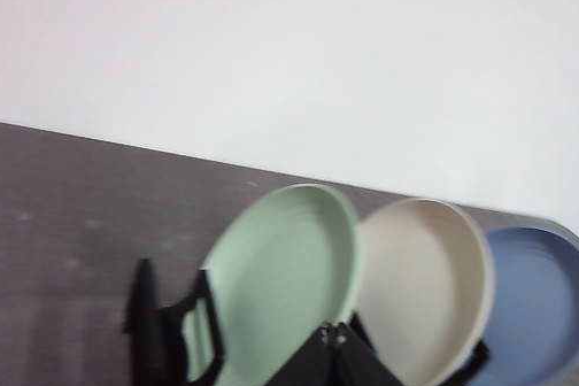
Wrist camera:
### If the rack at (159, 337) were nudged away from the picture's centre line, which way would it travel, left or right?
Left

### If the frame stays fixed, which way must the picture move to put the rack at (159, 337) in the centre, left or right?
Right

